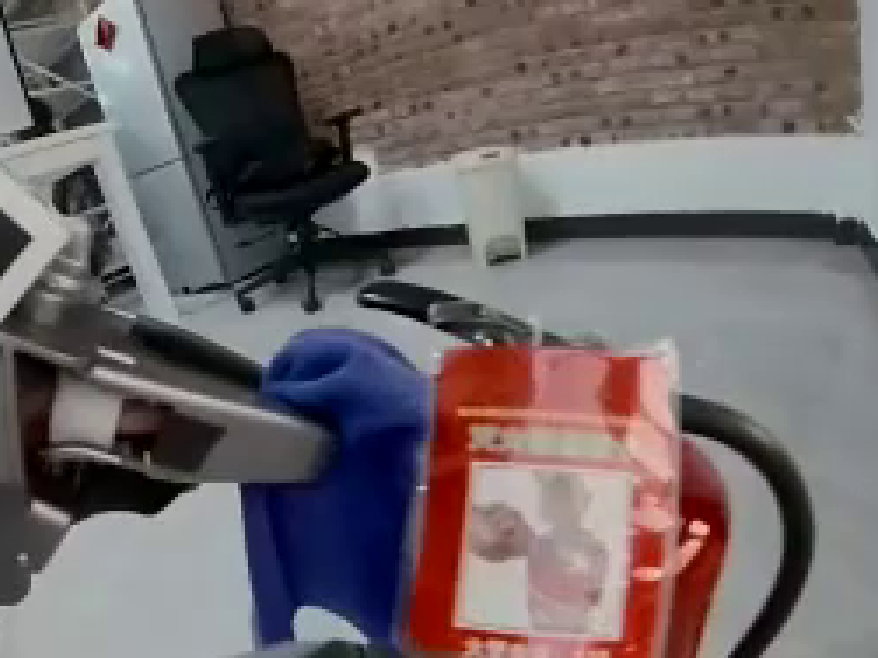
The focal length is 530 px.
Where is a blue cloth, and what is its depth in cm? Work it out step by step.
Location: (327, 544)
Edges: (312, 604), (355, 334)
Span in the image = √((355 − 312)² + (604 − 334)²) = 273 px
True span ≈ 10.6 cm
Distance from the camera = focal length × true span / span in the image = 530 × 10.6 / 273 = 20.6 cm
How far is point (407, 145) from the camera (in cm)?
227.9
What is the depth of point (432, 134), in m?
2.185
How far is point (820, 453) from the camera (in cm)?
68.1
